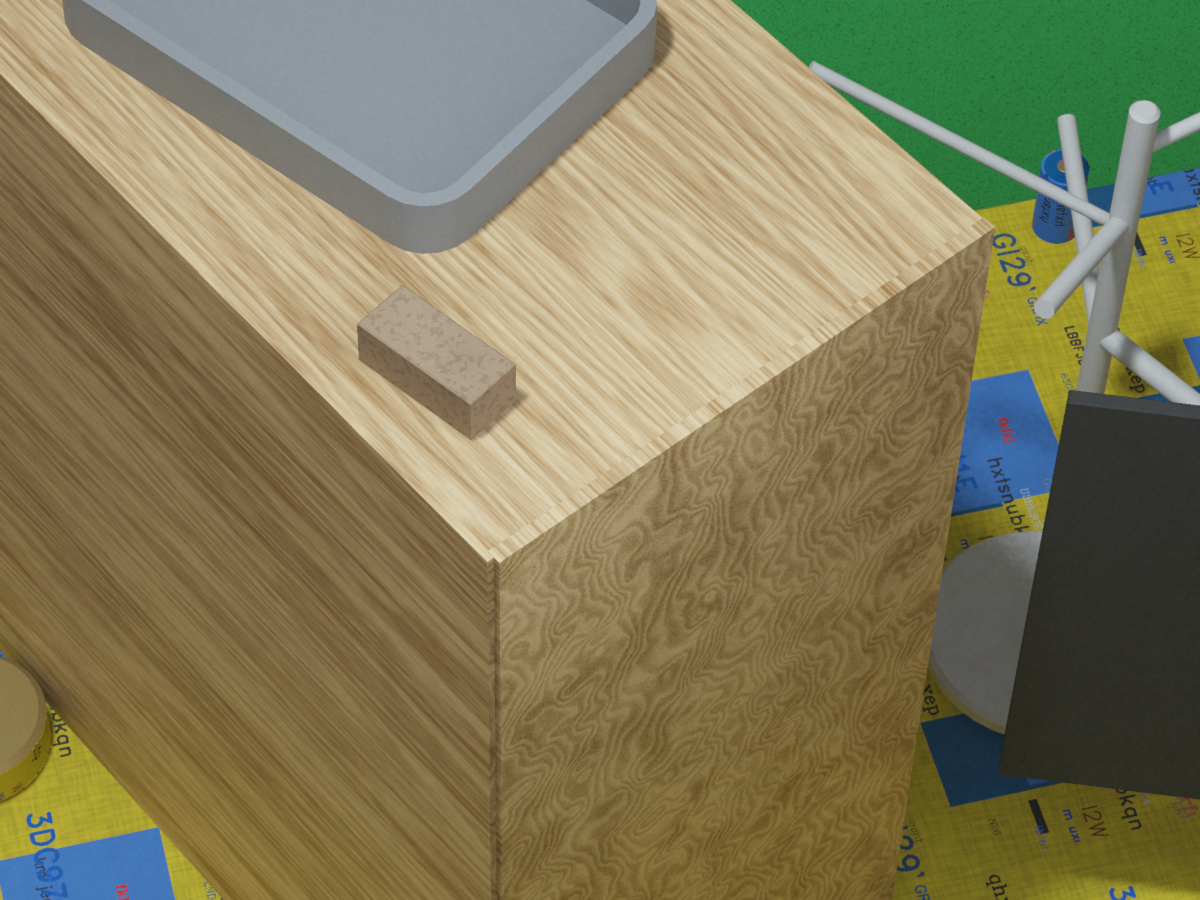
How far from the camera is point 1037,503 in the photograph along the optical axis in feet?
7.66

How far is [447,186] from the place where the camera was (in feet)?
5.57

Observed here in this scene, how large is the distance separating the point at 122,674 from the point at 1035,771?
48.5cm

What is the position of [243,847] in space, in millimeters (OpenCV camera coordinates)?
(-189, 210, 2079)

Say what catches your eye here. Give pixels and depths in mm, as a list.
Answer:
- box (436,362): 1613 mm

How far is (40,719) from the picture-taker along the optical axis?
219.3cm

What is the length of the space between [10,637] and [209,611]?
349mm

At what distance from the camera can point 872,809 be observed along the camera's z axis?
2050mm

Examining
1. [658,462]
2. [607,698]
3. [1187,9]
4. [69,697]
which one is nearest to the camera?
[658,462]

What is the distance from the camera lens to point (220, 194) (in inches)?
66.83

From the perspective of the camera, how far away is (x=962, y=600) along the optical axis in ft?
7.46

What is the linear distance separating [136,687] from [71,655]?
8.1cm

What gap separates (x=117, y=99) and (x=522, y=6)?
0.19 m

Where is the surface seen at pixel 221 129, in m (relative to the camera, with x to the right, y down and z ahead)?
(-0.165, -0.140, 1.714)

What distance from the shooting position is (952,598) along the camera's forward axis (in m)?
2.27

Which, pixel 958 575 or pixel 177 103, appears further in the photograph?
pixel 958 575

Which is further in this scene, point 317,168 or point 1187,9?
point 1187,9

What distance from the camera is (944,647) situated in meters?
2.25
